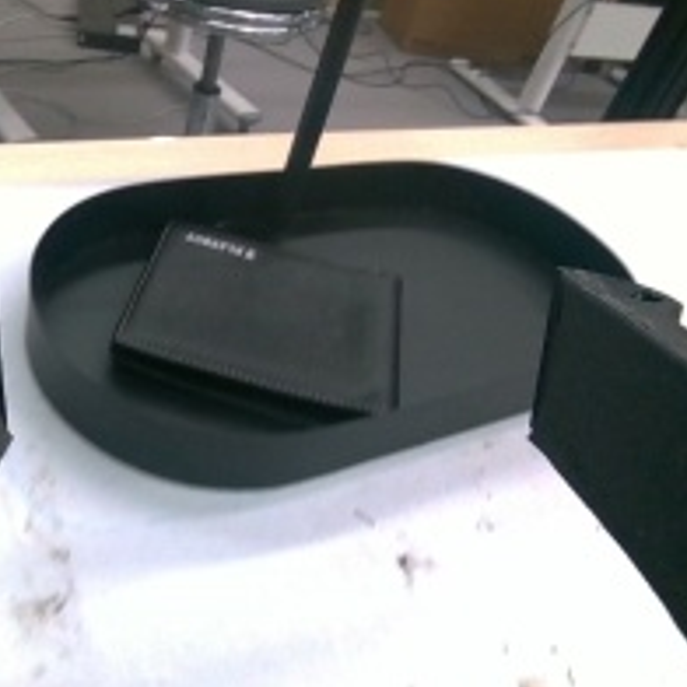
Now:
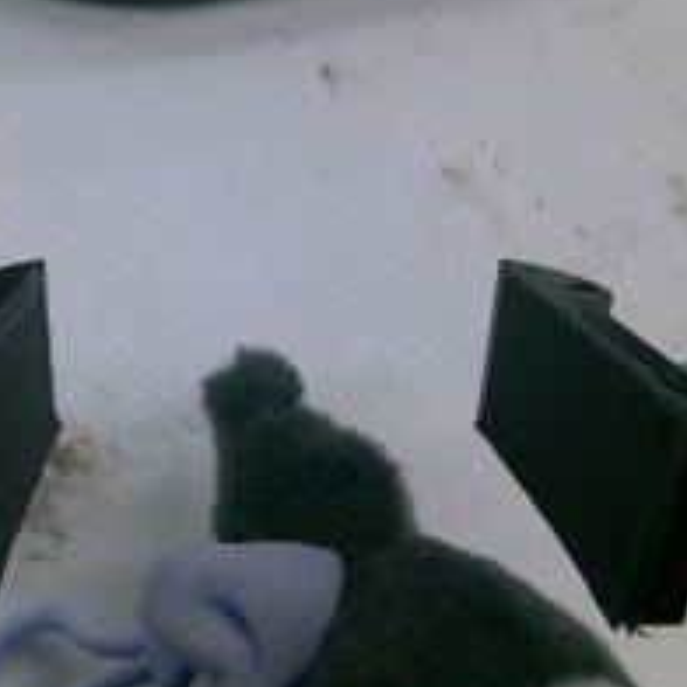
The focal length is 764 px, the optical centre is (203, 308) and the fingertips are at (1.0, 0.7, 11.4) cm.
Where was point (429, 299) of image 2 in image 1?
out of view
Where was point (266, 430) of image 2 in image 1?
out of view
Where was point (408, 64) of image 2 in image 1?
[477, 549]
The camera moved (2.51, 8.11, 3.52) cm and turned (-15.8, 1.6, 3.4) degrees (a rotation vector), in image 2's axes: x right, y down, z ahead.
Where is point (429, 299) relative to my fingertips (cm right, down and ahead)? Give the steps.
Same point in image 1: out of view, so can't triangulate
Estimated depth ≈ 18.9 cm
Right of the camera = (x - centre x) · depth / focal length = (429 - 203) · 18.9 / 764 = 5.6 cm
Down from the camera = (y - centre y) · depth / focal length = (299 - 308) · 18.9 / 764 = -0.2 cm
Offset = (right, down, depth) - fingertips = (5.6, -0.2, 18.9) - (1.0, 0.7, 11.4) = (4.6, -0.9, 7.5) cm
Is that point where the fingertips would close? no
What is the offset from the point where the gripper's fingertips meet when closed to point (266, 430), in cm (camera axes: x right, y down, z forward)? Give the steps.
Same point in image 1: out of view, so can't triangulate
Estimated depth ≈ 15.4 cm
Right of the camera = (x - centre x) · depth / focal length = (266 - 203) · 15.4 / 764 = 1.3 cm
Down from the camera = (y - centre y) · depth / focal length = (430 - 308) · 15.4 / 764 = 2.5 cm
Offset = (right, down, depth) - fingertips = (1.3, 2.5, 15.4) - (1.0, 0.7, 11.4) = (0.3, 1.8, 4.0) cm
Is that point where the fingertips would close? no
